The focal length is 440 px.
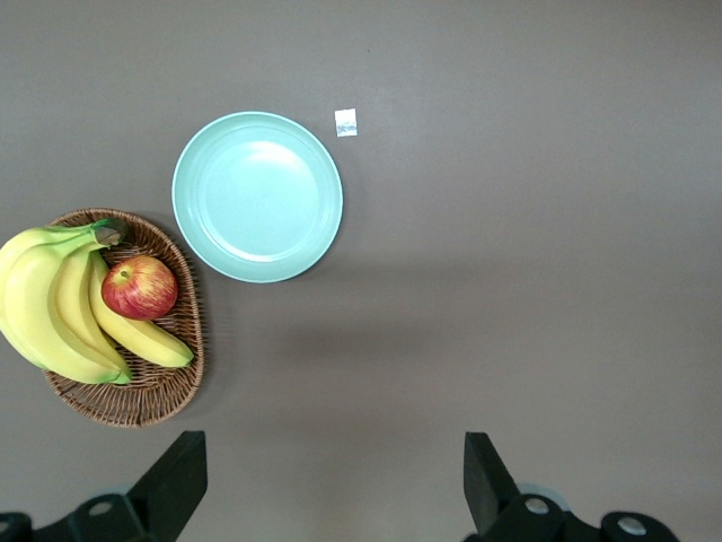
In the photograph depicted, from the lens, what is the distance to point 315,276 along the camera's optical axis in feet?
1.816

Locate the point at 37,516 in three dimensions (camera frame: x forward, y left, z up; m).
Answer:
(0.624, 0.469, -0.345)

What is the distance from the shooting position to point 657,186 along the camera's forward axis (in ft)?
1.756

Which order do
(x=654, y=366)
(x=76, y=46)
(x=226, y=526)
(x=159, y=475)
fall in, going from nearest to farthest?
(x=159, y=475), (x=76, y=46), (x=654, y=366), (x=226, y=526)

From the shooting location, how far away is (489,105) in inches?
20.18

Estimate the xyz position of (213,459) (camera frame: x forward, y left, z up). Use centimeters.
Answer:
(60.7, 21.1, -25.6)

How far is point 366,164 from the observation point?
525 millimetres

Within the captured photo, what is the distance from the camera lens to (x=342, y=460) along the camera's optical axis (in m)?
0.610

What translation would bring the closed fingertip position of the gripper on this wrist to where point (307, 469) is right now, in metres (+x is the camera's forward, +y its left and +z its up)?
(0.448, 0.070, -0.209)

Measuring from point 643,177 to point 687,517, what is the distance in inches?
19.77

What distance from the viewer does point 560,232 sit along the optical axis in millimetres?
546

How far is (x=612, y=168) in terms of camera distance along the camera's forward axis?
0.530 meters

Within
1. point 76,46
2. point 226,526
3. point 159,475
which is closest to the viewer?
point 159,475

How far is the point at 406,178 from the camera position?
1.738 feet

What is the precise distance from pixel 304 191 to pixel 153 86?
8.27 inches

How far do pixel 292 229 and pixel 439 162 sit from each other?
0.641ft

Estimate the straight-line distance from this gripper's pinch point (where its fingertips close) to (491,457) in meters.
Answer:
0.060

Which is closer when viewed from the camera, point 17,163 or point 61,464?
point 17,163

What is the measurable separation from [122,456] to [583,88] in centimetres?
76.6

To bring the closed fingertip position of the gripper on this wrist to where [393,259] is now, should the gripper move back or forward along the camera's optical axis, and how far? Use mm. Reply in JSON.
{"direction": "forward", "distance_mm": 386}

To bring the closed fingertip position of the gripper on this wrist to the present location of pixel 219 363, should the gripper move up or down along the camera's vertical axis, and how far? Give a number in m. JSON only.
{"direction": "down", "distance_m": 0.053}

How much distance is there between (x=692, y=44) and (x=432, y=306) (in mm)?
426

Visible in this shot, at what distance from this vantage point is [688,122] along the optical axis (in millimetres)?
519

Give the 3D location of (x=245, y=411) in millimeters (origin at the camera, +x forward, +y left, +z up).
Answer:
(592, 162, -184)

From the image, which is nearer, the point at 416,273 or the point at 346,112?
the point at 346,112

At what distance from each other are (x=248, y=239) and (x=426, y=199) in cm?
22.4

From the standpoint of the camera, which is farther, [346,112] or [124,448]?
[124,448]
